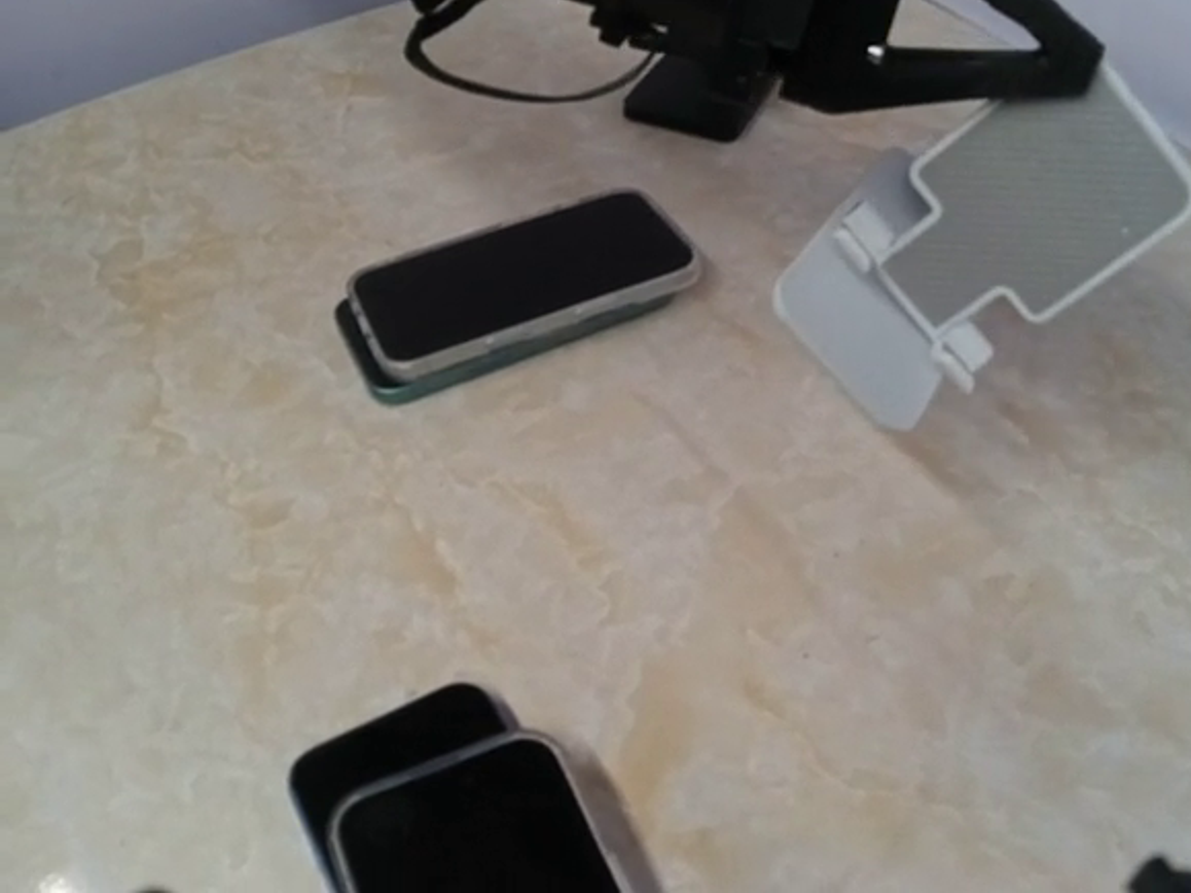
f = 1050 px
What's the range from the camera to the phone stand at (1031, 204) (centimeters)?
30 centimeters
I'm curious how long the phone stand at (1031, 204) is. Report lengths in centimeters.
12 centimeters
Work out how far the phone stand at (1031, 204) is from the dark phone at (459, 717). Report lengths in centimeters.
24 centimeters
